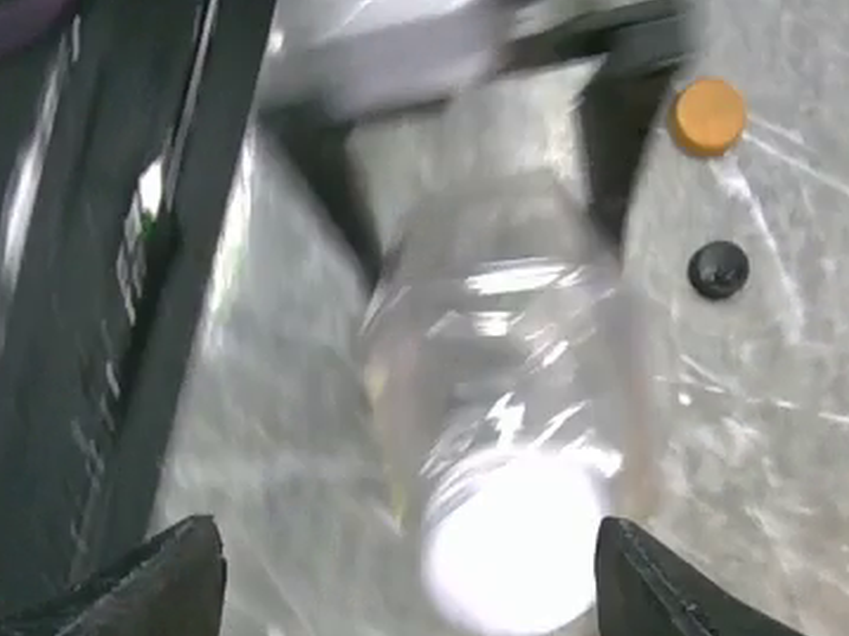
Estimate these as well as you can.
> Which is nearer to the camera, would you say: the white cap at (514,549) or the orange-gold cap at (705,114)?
the white cap
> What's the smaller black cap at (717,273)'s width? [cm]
3 cm
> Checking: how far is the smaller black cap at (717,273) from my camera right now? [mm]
493 mm
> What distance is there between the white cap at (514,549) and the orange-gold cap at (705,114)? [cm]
38 cm
